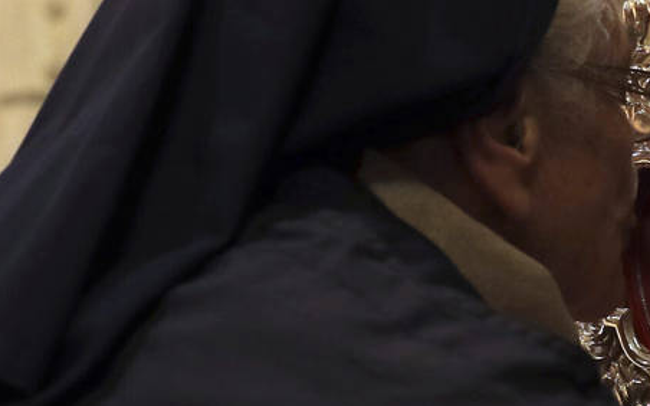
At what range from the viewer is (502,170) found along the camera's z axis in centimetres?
254

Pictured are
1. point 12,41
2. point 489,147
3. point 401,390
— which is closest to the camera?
point 401,390

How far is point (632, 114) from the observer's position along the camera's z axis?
3533 mm

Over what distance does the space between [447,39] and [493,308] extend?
171 millimetres

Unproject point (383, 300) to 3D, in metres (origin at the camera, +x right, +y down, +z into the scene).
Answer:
(0.03, 0.06, 2.22)

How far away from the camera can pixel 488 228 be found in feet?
8.33

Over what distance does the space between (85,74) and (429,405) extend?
18.0 inches

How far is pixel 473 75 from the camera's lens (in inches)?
94.2

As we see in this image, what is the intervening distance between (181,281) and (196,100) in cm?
14

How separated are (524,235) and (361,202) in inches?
12.0

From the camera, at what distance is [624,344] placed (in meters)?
3.72

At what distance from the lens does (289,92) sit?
231 centimetres

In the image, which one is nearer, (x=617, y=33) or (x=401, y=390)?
(x=401, y=390)

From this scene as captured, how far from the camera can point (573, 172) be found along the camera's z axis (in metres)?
2.69

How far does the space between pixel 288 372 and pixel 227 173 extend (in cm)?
19

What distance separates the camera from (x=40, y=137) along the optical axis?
246 centimetres

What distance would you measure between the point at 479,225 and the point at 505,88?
0.10 m

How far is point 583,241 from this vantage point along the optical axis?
2.76 meters

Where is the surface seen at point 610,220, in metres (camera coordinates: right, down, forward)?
(0.21, 0.01, 2.81)

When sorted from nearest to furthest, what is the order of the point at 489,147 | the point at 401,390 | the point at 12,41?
the point at 401,390, the point at 489,147, the point at 12,41

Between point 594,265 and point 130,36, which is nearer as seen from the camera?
point 130,36

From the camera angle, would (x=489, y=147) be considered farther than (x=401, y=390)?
Yes

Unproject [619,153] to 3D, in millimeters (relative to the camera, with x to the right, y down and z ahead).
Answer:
(217, -37, 2818)
